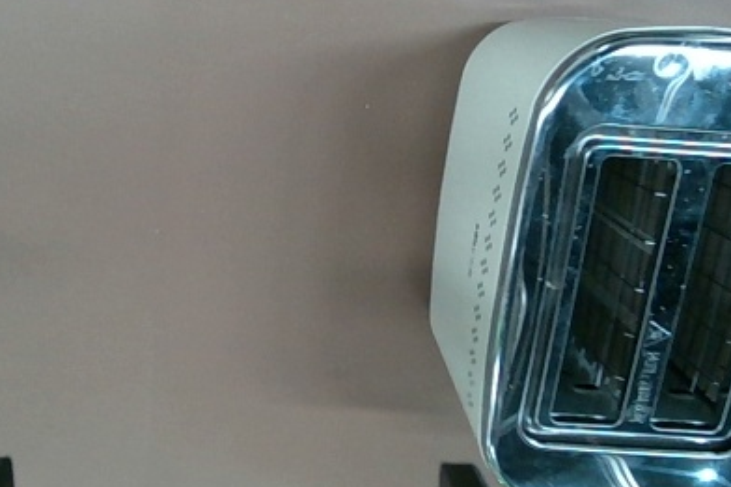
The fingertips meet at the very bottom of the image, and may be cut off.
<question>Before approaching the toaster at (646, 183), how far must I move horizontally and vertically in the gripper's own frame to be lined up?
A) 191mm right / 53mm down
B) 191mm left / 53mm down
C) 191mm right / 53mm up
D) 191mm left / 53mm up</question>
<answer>C) 191mm right / 53mm up</answer>
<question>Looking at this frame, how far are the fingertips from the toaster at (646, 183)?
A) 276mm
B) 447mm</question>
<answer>A) 276mm</answer>
